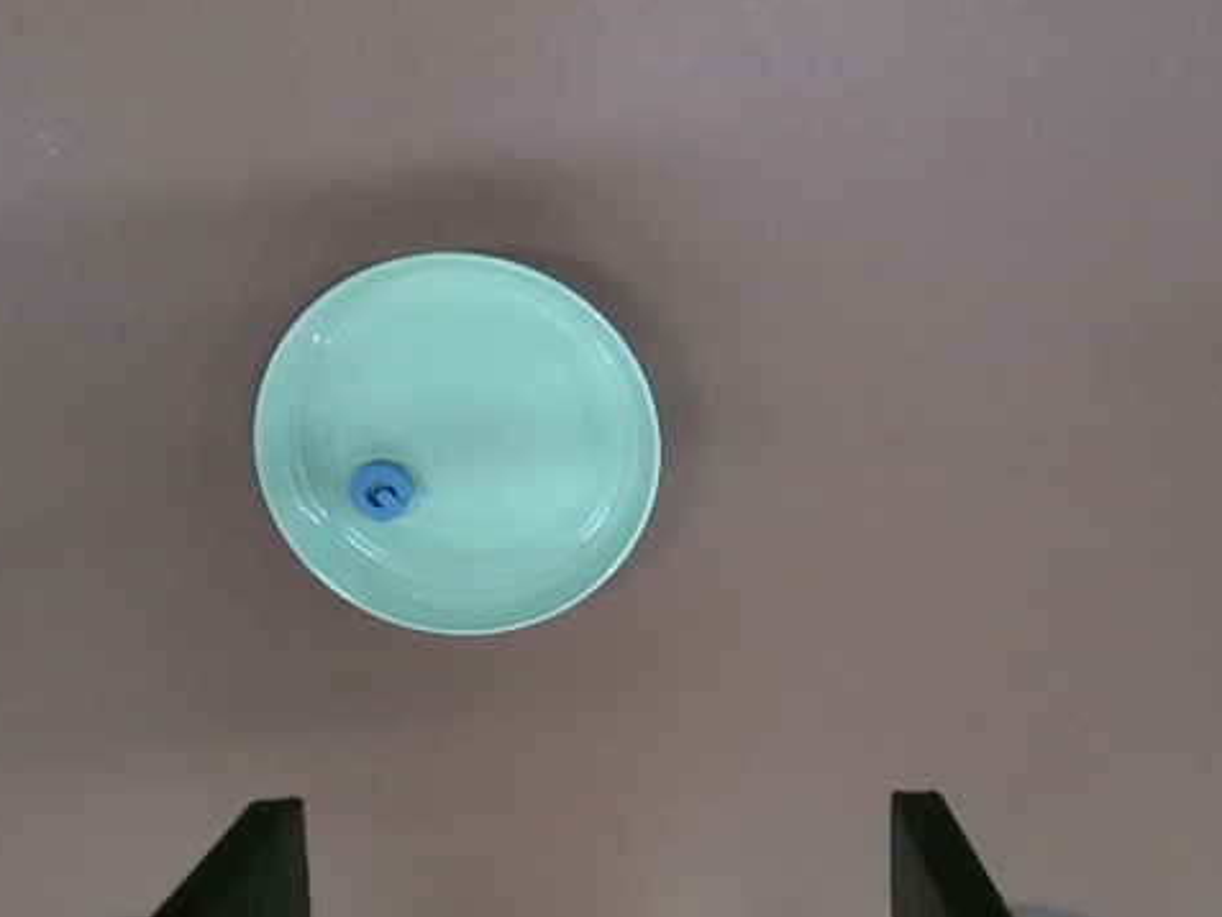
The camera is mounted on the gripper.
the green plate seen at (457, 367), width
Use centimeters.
Approximately 19.6 cm.
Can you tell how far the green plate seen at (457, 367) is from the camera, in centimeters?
Around 49.4 cm.
